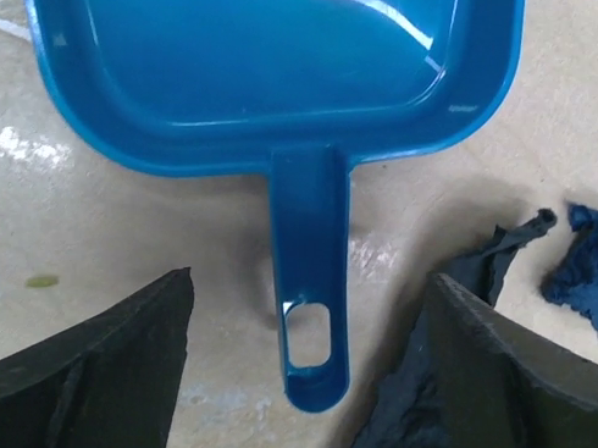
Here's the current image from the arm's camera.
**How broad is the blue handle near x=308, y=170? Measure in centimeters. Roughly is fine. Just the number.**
2

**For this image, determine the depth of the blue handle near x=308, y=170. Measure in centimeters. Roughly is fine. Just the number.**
13

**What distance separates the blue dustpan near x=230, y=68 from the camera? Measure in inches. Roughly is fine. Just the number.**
6

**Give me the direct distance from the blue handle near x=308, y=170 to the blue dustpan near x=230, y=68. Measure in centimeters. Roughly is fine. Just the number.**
4

